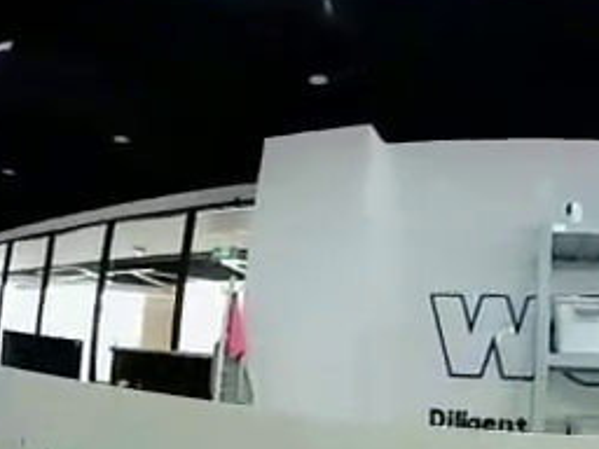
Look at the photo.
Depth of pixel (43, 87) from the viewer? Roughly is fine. Approximately 10 feet
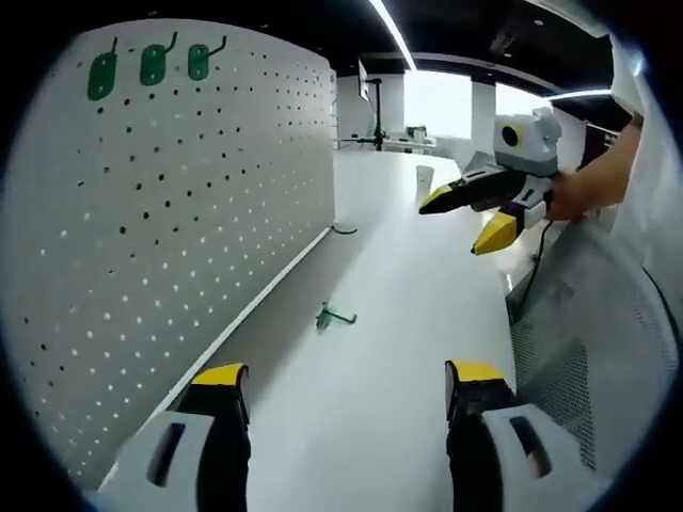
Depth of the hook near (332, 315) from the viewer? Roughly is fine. Approximately 1 foot
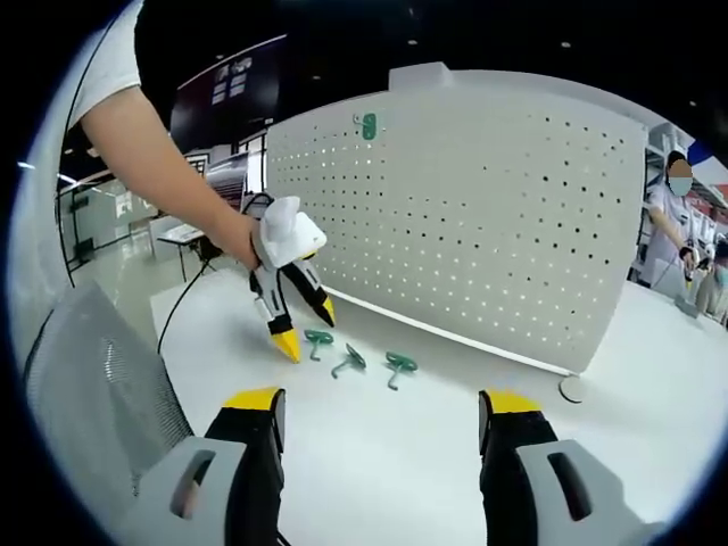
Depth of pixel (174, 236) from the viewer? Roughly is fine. Approximately 2 feet
